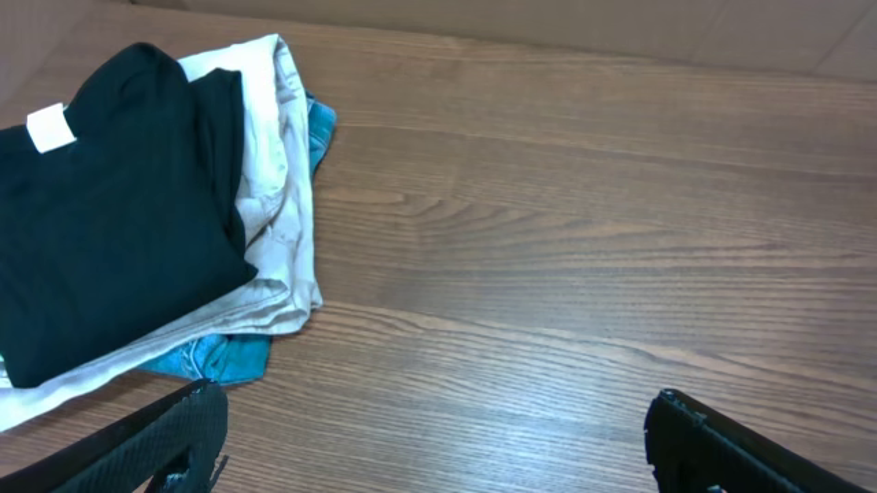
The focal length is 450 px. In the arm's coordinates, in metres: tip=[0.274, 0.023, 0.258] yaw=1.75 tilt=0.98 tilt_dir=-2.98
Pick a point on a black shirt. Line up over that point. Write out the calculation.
Black shirt: pixel (95, 218)
Spot straight below the gripper: (428, 472)
Error right in the picture ≈ -0.216 m
Error up in the picture ≈ 0.136 m
Picture right, in the arm's axes = (cos(yaw), sin(yaw)) = (cos(1.75), sin(1.75)) = (-0.178, 0.984)
Picture up, in the arm's axes = (-sin(yaw), cos(yaw)) = (-0.984, -0.178)
Move = error right × picture right + error up × picture up = -0.216 × (-0.178, 0.984) + 0.136 × (-0.984, -0.178) = (-0.095, -0.237) m
Target = tip + move = (0.274, 0.023) + (-0.095, -0.237) = (0.179, -0.214) m
Length of the move = √((-0.095)² + (-0.237)²) = 0.255 m
Lined up before the move (within 0.02 m)? 0.255 ≥ 0.02, so no
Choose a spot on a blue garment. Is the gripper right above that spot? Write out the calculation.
Blue garment: pixel (219, 359)
Spot straight below the gripper: (428, 472)
Error right in the picture ≈ -0.157 m
Error up in the picture ≈ 0.071 m
Picture right, in the arm's axes = (cos(yaw), sin(yaw)) = (cos(1.75), sin(1.75)) = (-0.178, 0.984)
Picture up, in the arm's axes = (-sin(yaw), cos(yaw)) = (-0.984, -0.178)
Move = error right × picture right + error up × picture up = -0.157 × (-0.178, 0.984) + 0.071 × (-0.984, -0.178) = (-0.042, -0.167) m
Target = tip + move = (0.274, 0.023) + (-0.042, -0.167) = (0.232, -0.144) m
Length of the move = √((-0.042)² + (-0.167)²) = 0.172 m
Lined up (within 0.02 m)? 0.172 ≥ 0.02, so no
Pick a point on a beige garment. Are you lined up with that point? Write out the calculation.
Beige garment: pixel (274, 163)
Spot straight below the gripper: (428, 472)
Error right in the picture ≈ -0.129 m
Error up in the picture ≈ 0.218 m
Picture right, in the arm's axes = (cos(yaw), sin(yaw)) = (cos(1.75), sin(1.75)) = (-0.178, 0.984)
Picture up, in the arm's axes = (-sin(yaw), cos(yaw)) = (-0.984, -0.178)
Move = error right × picture right + error up × picture up = -0.129 × (-0.178, 0.984) + 0.218 × (-0.984, -0.178) = (-0.192, -0.166) m
Target = tip + move = (0.274, 0.023) + (-0.192, -0.166) = (0.082, -0.143) m
Length of the move = √((-0.192)² + (-0.166)²) = 0.254 m
Lined up (within 0.02 m)? 0.254 ≥ 0.02, so no
